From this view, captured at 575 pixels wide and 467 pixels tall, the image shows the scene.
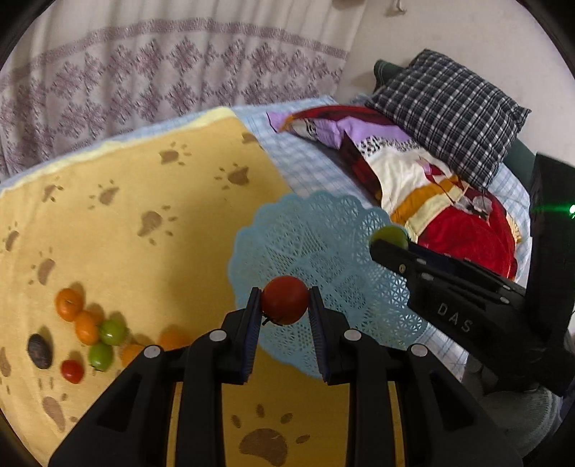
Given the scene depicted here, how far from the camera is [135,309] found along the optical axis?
0.187 meters

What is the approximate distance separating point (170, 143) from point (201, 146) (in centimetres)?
6.5

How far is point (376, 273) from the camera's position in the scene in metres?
0.258

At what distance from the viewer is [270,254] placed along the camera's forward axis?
251 millimetres

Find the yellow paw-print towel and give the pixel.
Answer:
(144, 201)

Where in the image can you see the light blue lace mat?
[323, 248]

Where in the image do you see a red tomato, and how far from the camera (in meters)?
(285,300), 0.107 meters

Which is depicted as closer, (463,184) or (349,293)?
(349,293)

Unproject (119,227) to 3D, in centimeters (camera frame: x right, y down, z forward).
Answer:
(-22.5, -1.3, 23.9)

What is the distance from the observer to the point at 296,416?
155mm

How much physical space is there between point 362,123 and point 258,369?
0.475m

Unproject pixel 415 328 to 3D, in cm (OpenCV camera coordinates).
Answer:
(13.2, 9.2, 18.1)

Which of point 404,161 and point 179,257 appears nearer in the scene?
point 179,257

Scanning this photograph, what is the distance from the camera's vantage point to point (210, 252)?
0.821 ft

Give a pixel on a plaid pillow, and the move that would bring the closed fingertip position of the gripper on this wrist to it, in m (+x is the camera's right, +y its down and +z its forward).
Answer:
(449,108), offset (0.429, -0.370, 0.249)

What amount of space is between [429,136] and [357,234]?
43.1cm

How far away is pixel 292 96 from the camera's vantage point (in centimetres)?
88.7

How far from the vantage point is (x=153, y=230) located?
0.249 m

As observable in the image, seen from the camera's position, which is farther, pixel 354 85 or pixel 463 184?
pixel 354 85

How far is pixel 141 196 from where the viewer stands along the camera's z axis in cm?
27.8

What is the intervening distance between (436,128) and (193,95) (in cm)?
75.1
